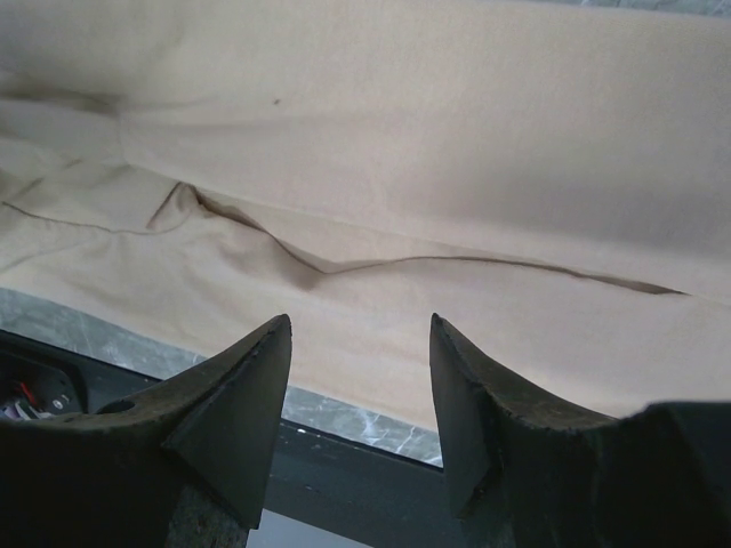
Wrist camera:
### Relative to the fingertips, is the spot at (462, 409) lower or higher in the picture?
lower

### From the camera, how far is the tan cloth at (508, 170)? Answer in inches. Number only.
7.5

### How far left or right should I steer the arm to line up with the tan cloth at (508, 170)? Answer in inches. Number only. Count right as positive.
2.4

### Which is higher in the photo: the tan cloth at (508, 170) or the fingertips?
the tan cloth at (508, 170)

